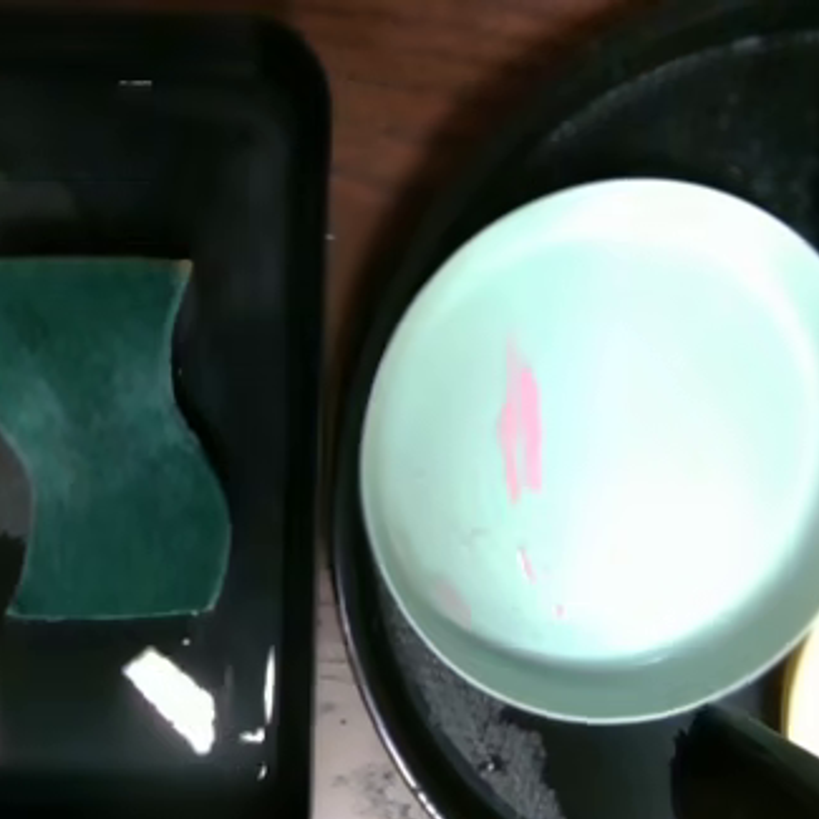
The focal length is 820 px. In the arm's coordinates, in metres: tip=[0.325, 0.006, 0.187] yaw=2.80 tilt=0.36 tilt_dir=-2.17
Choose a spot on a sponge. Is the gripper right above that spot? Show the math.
Sponge: pixel (66, 318)
Where the gripper would land: (250, 490)
Gap right in the picture ≈ -0.056 m
Gap up in the picture ≈ 0.057 m
Picture right, in the arm's axes = (cos(yaw), sin(yaw)) = (cos(2.80), sin(2.80)) = (-0.942, 0.335)
Picture up, in the arm's axes = (-sin(yaw), cos(yaw)) = (-0.335, -0.942)
Move = gap right × picture right + gap up × picture up = -0.056 × (-0.942, 0.335) + 0.057 × (-0.335, -0.942) = (0.034, -0.072) m
Target = tip + move = (0.325, 0.006) + (0.034, -0.072) = (0.359, -0.066) m
Length of the move = √(0.034² + (-0.072)²) = 0.080 m
Lined up (within 0.02 m)? 0.080 ≥ 0.02, so no
